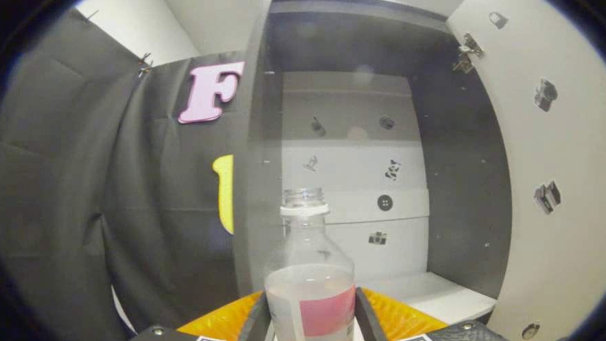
Query: Which of pixel (235, 289) and the bottle at (309, 306) is at the greater distance from the camera?
[A] the bottle at (309, 306)
[B] pixel (235, 289)
Result: [B] pixel (235, 289)
Query: is pixel (180, 163) nearer to camera compared to pixel (439, 53)
[A] No
[B] Yes
Result: [A] No
Query: farther from camera: pixel (168, 82) or pixel (355, 144)?
[A] pixel (168, 82)
[B] pixel (355, 144)
Result: [A] pixel (168, 82)
Query: Tell me which of pixel (320, 309) and pixel (491, 217) is more distant from the lens.
[A] pixel (320, 309)
[B] pixel (491, 217)
Result: [B] pixel (491, 217)
